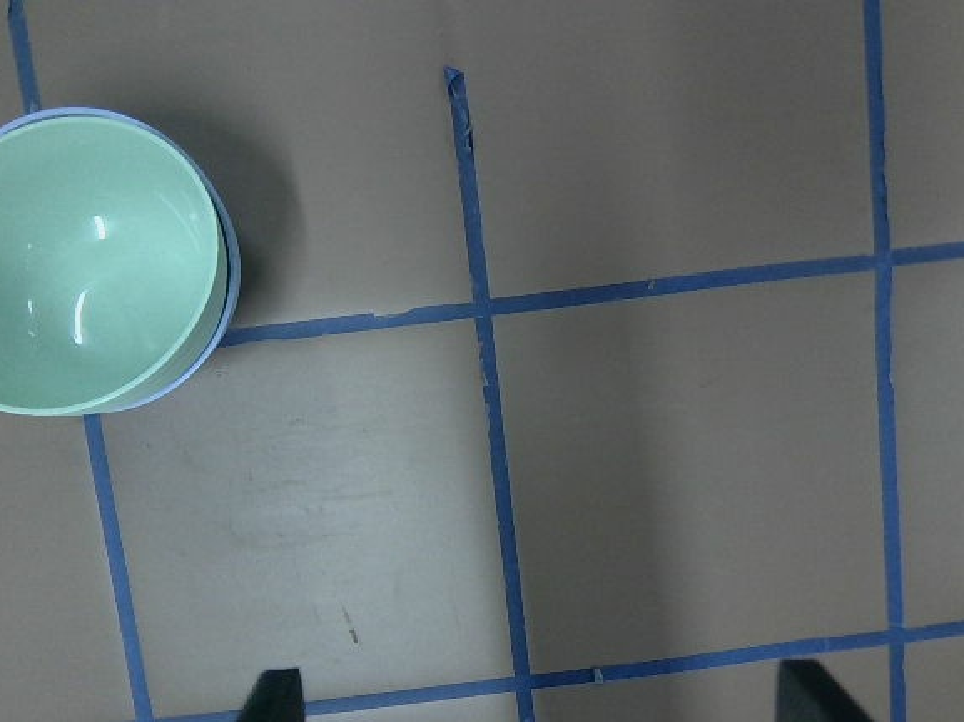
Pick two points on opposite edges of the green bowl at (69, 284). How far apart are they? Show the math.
Actual span ≈ 15.4 cm
Opposite edges: (88, 107), (88, 415)
Apparent span = 415 − 107 = 308 px
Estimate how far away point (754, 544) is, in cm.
50.0
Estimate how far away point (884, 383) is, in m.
0.479
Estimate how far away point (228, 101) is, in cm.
43.5
